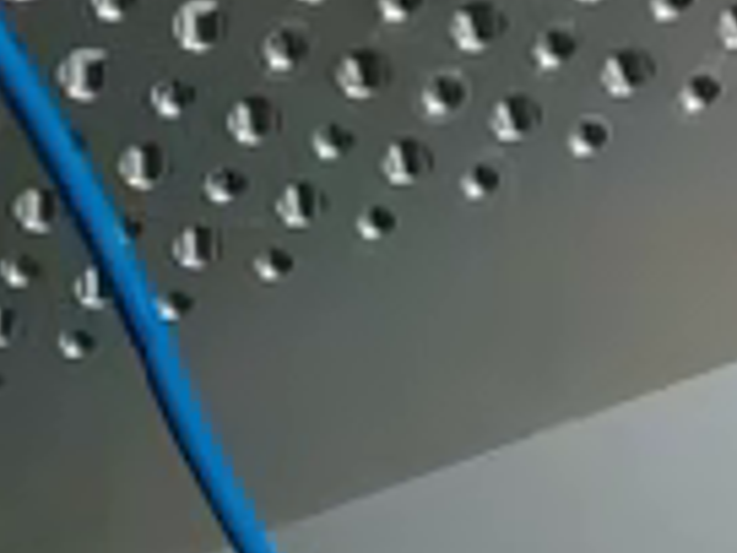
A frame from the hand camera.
How much distance separates the camera from point <636, 192>?
about 29.6 cm
What's the distance between point <46, 40> and point <582, 132>?
about 9.4 cm
What's the 3D distance point <262, 13> to point <560, 111>?
about 5.5 cm
Give the depth of point <604, 94> relative to the camera.
about 28.1 cm
Point <582, 132> — depth?
about 29.1 cm
Point <262, 13> is how far from the camera?
about 26.2 cm
From where this photo was taken, how far away is point <46, 40>?
about 26.0 cm
